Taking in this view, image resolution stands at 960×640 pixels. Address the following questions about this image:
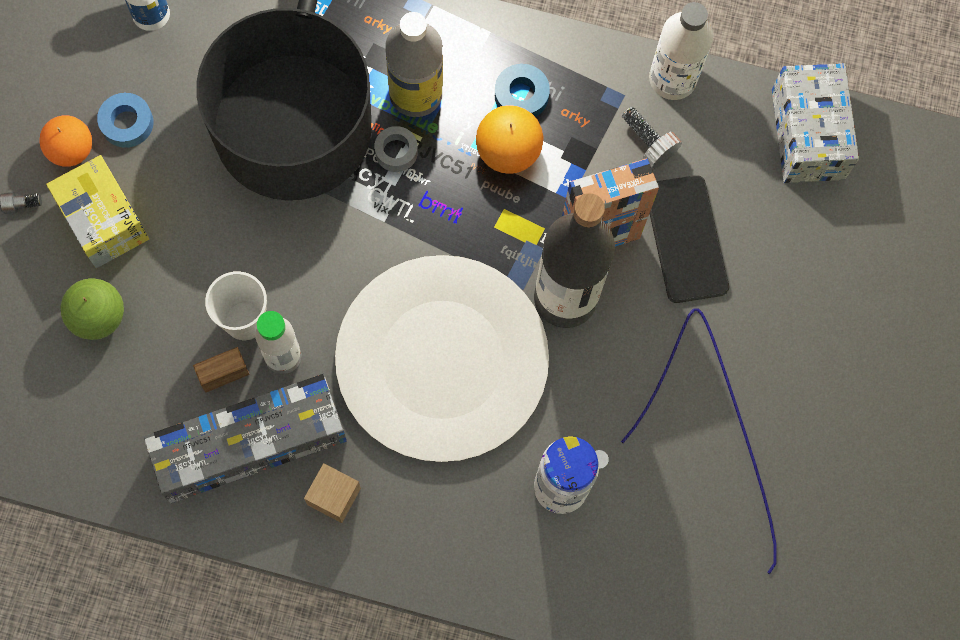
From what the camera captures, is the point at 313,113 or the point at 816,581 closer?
the point at 816,581

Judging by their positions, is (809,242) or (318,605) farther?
(318,605)

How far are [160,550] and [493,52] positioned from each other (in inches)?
43.53

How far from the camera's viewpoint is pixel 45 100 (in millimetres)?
1840

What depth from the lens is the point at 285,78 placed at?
6.074 ft

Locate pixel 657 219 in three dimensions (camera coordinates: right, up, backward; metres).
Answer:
(0.214, 0.121, -1.806)

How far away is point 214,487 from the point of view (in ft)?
5.591

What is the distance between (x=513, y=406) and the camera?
1.732m

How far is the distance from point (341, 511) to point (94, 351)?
35.7 cm

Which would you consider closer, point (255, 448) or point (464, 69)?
point (255, 448)

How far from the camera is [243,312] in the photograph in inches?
69.47

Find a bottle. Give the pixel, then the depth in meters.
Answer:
(574, 264), 1.578 meters

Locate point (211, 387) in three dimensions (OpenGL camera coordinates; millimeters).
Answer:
(-310, -78, -1729)

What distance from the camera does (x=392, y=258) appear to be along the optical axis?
5.881 ft

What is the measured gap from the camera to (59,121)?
1774 mm

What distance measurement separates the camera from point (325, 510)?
1.666 metres

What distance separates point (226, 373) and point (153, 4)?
1.538 feet

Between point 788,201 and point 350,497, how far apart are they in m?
0.643
